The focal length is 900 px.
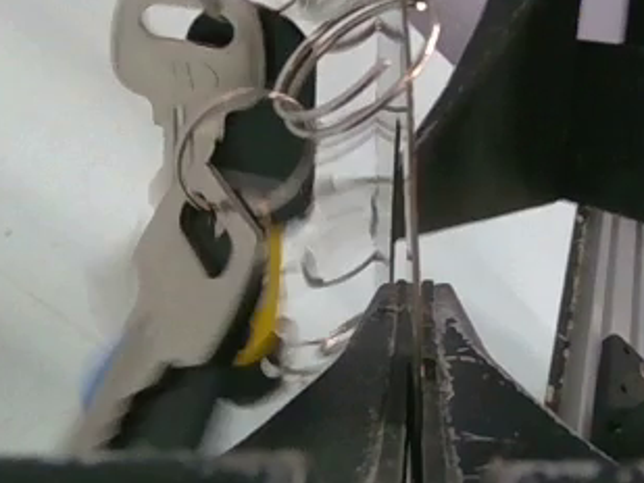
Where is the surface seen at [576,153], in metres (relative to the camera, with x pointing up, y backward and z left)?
(0.026, -0.260, -0.076)

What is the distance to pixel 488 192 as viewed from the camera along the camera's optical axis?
24.0 cm

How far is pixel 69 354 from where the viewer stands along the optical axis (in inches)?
13.91

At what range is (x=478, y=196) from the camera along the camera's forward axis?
23.7 centimetres

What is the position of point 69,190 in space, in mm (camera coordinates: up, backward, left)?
(22, -397, 106)

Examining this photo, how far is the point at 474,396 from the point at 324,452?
2.0cm

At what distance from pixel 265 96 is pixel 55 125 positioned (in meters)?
0.29

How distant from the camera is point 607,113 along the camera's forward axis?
250 millimetres

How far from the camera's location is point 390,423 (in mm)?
89

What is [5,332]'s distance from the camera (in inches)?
13.44

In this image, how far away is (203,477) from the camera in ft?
0.12

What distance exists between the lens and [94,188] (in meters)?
0.41

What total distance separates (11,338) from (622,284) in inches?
18.97

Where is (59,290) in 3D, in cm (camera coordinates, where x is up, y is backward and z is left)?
(-1.8, -36.5, 10.1)

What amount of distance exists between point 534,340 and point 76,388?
12.49 inches

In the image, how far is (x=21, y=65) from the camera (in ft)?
1.37
